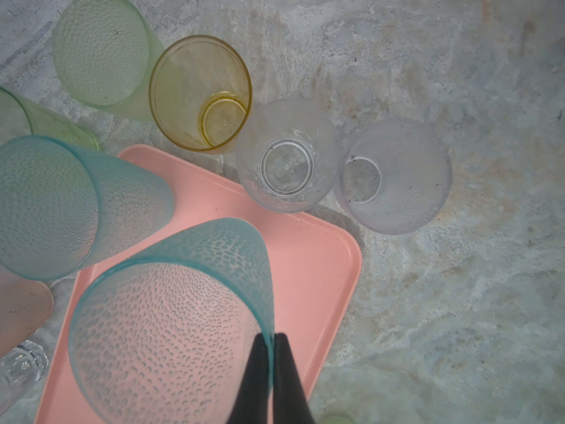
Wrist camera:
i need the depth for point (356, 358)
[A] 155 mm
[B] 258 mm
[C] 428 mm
[B]
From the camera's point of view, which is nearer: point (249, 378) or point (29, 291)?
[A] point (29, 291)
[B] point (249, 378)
[B]
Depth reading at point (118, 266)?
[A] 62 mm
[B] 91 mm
[B]
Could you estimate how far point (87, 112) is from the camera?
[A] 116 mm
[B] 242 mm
[B]
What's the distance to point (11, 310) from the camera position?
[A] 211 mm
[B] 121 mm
[A]
